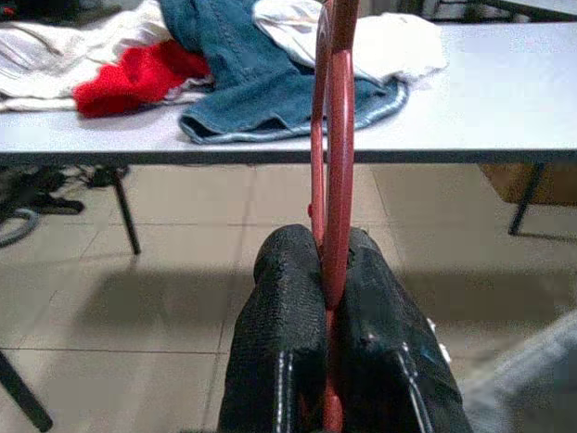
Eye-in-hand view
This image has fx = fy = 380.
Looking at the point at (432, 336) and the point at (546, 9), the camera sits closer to the point at (432, 336).
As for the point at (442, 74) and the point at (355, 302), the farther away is the point at (442, 74).
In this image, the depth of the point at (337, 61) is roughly 2.4 inches.
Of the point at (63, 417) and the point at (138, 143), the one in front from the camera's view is the point at (138, 143).
